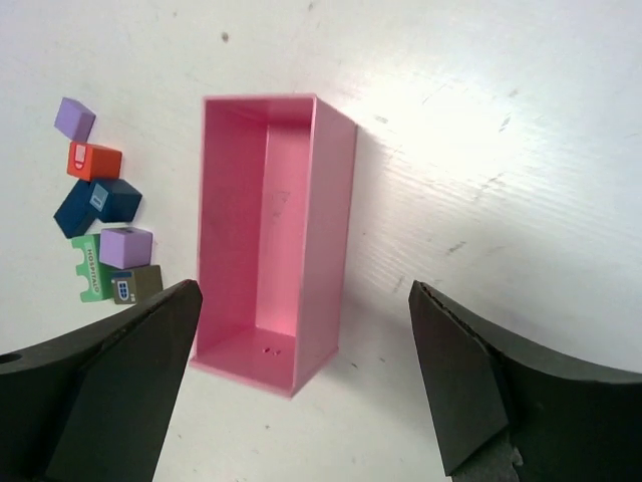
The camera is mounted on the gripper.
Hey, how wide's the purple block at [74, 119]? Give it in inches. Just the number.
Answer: 1.3
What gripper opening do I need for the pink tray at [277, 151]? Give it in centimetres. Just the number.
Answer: 9.5
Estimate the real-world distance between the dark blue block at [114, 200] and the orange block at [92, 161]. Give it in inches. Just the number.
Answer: 1.6
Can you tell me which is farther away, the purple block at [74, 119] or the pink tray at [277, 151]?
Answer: purple block
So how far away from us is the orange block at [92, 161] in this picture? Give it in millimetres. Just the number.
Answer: 334
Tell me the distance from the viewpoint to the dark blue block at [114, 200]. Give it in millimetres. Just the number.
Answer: 330
